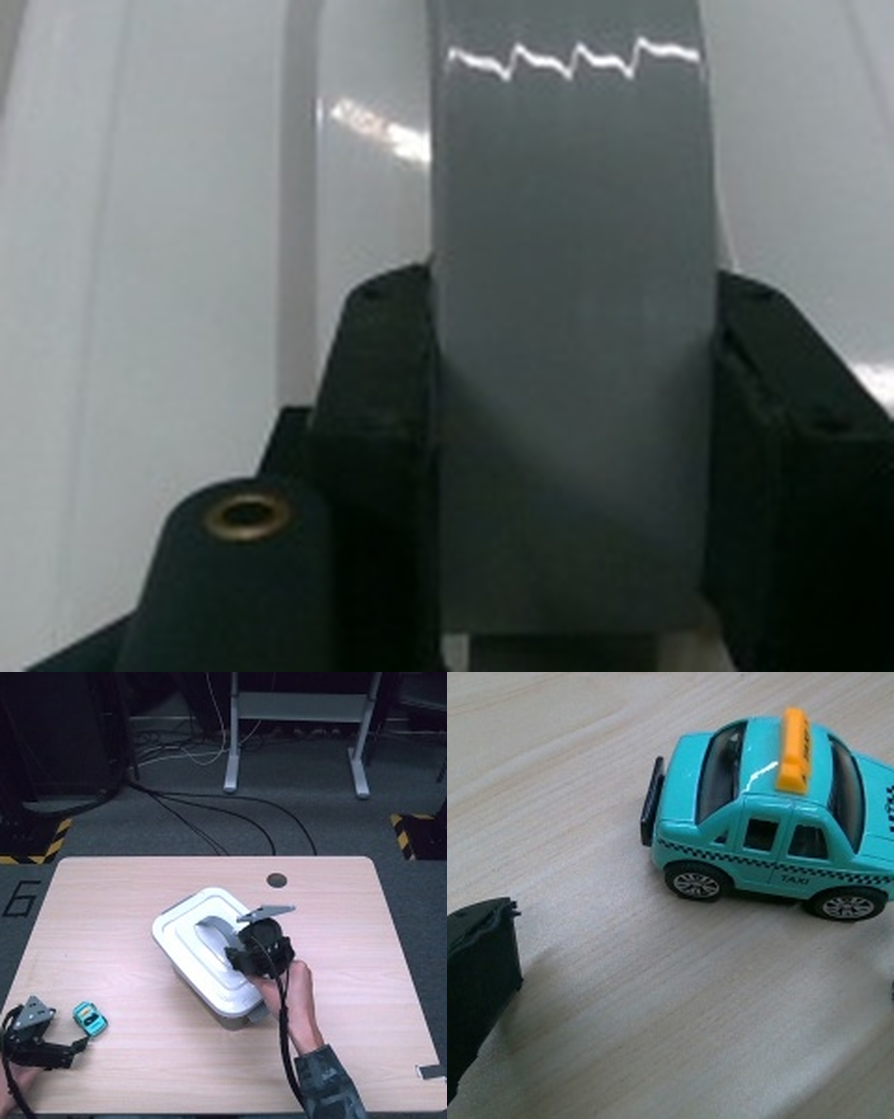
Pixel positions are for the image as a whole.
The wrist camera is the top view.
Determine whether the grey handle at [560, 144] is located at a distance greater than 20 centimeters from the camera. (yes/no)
No.
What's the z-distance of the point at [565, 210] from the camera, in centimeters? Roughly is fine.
Approximately 9 centimeters.
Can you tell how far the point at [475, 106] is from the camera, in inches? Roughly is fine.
Approximately 3 inches.
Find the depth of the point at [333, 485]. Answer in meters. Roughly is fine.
Approximately 0.08 meters.
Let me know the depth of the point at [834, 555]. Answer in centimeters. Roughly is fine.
Approximately 8 centimeters.
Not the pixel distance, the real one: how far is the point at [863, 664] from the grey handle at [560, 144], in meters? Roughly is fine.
Approximately 0.05 meters.
